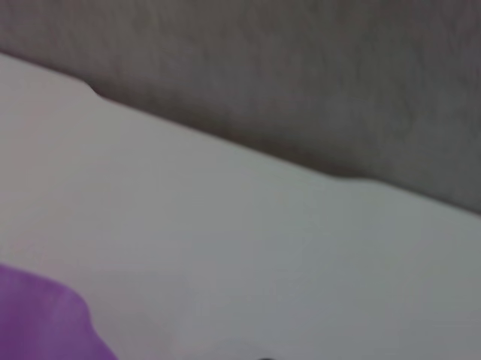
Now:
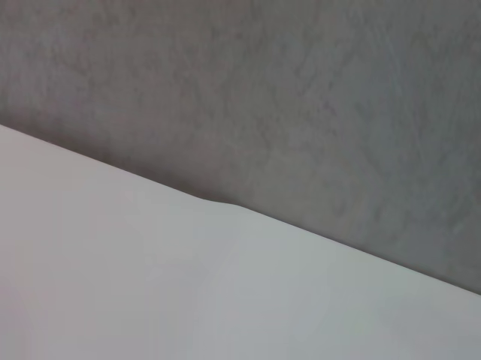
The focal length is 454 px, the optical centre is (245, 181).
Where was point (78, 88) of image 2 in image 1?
[192, 62]
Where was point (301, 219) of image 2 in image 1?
[448, 193]
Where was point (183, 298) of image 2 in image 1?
[340, 333]
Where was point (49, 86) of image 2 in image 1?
[162, 61]
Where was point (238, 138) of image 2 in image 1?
[374, 109]
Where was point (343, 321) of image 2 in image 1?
out of view
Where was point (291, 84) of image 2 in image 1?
[444, 45]
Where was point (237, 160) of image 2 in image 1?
[372, 132]
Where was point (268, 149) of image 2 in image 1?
[411, 120]
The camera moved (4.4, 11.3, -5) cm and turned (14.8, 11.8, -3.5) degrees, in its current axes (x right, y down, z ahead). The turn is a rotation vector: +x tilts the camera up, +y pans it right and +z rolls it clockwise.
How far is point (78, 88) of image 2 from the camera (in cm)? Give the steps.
Same point in image 1: (192, 62)
Lens distortion: small
Without the rotation = (192, 62) rotated by (-14.8, -11.8, 3.5) degrees = (101, 174)
Parallax in y = 174 − 88 = 86 px
Pixels from centre = 174 − 181 = -7 px
Depth = (focal length × move down − pixels from centre × move ahead) / parallax = (454 × 11.3 − (-7) × (-5)) / 86 = (5130.2 − 35) / 86 = 5095.2 / 86 = 59.2 cm
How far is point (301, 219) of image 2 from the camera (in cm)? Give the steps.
Same point in image 1: (448, 193)
Lens distortion: small
Without the rotation = (448, 193) rotated by (-14.8, -11.8, 3.5) degrees = (345, 319)
Parallax in y = 319 − 219 = 100 px
Pixels from centre = 319 − 181 = 138 px
Depth = (focal length × move down − pixels from centre × move ahead) / parallax = (454 × 11.3 − 138 × (-5)) / 100 = (5130.2 − (-690)) / 100 = 5820.2 / 100 = 58.2 cm
